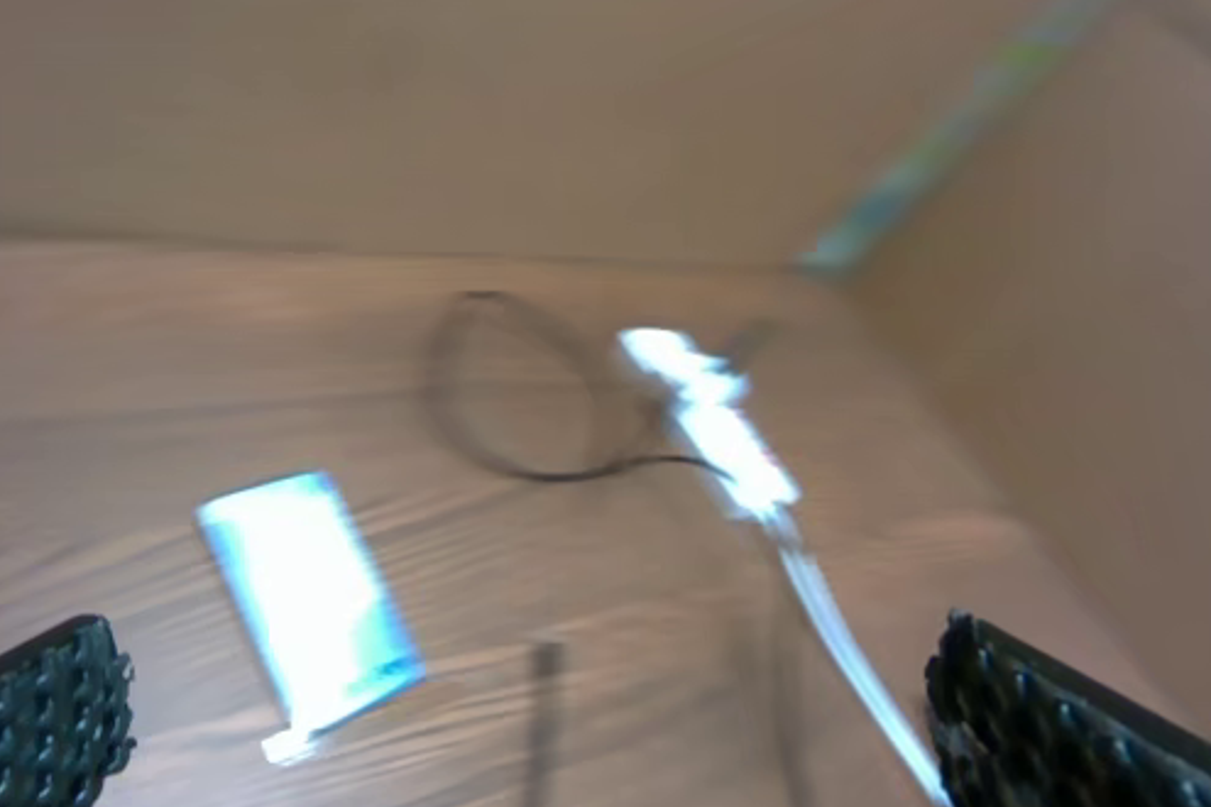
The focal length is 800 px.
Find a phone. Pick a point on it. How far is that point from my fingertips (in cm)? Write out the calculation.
Where the fingertips would meet: pixel (498, 662), depth ≈ 9.5 cm
Phone: pixel (333, 639), depth ≈ 47.7 cm
Forward = object depth - fingertip depth = 47.7 - 9.5 = 38.2 cm
Right of the fingertips ≈ -10.3 cm
Down from the fingertips ≈ 12.2 cm
Total distance = √(forward² + right² + down²) = √(38.2² + (-10.3)² + 12.2²) = 41.4 cm
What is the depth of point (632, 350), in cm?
80.4
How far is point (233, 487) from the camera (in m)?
0.52
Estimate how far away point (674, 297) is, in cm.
90.1
